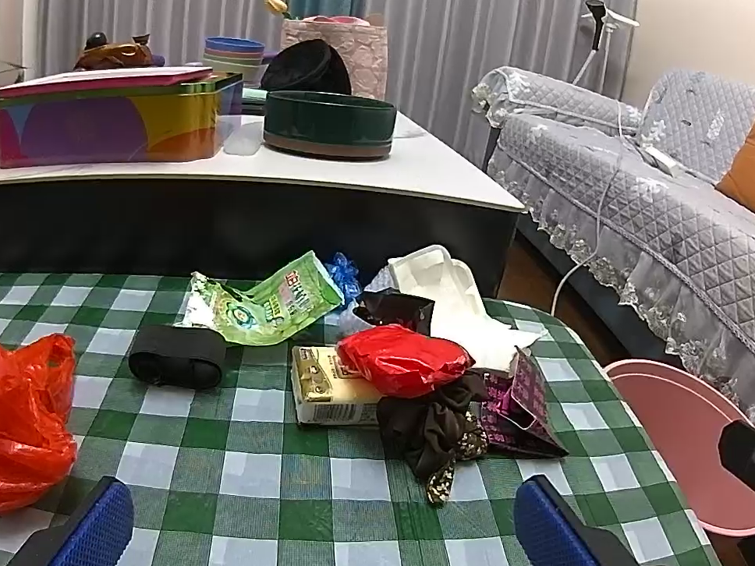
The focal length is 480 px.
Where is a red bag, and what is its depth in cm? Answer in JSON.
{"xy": [404, 361], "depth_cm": 25.2}
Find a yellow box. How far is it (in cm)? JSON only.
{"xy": [322, 390], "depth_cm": 28.0}
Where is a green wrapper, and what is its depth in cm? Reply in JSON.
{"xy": [271, 302], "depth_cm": 38.2}
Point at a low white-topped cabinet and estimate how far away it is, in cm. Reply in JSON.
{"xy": [404, 180], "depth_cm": 42.0}
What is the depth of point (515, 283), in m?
1.215
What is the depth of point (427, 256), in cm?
37.7
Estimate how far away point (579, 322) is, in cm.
108.8
